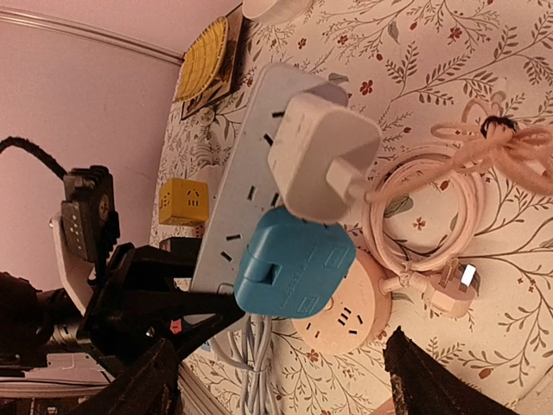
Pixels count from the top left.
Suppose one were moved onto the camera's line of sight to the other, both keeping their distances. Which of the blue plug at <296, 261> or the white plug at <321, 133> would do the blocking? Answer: the white plug
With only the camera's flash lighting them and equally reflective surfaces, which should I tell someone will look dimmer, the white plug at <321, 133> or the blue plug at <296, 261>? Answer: the blue plug
